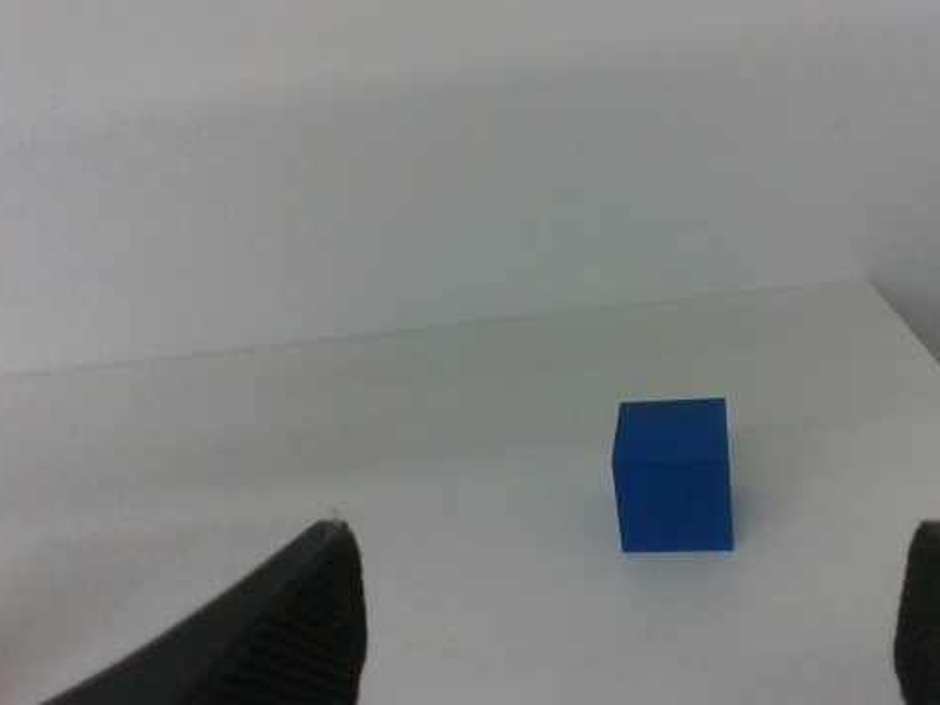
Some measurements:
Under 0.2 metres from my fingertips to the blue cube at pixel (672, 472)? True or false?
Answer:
false
